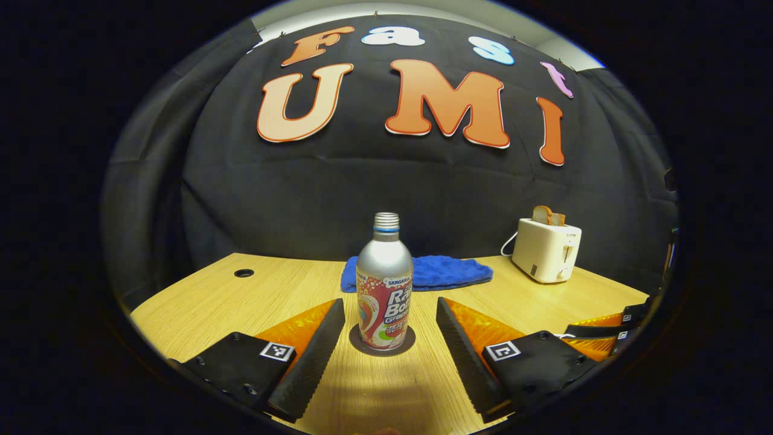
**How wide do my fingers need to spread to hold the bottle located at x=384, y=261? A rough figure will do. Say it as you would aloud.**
Five centimetres.

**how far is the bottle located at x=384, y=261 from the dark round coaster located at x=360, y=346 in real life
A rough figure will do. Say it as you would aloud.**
Fourteen centimetres.

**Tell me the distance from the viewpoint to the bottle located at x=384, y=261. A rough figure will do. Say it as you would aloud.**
Seventeen centimetres.

